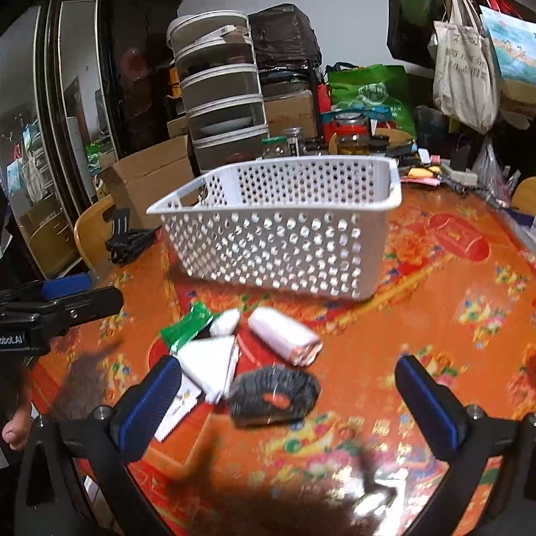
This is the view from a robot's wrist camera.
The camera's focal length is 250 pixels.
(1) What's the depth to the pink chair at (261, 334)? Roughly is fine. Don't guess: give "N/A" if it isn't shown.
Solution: N/A
(2) Do you have the white perforated basket in sight?
Solution: Yes
(3) Where in the image do you see the green packet, and how far from the camera (in inches)? Don't guess: give "N/A" if it isn't shown.
Solution: (186, 328), 10 inches
(4) Where in the image can you see a white folded pack? Don't guess: give "N/A" if it isn't shown.
Solution: (210, 365)
(5) Point to the pink-white roll, then give the depth in inches. Don't guess: give "N/A" if it isn't shown.
Solution: (282, 336), 9 inches
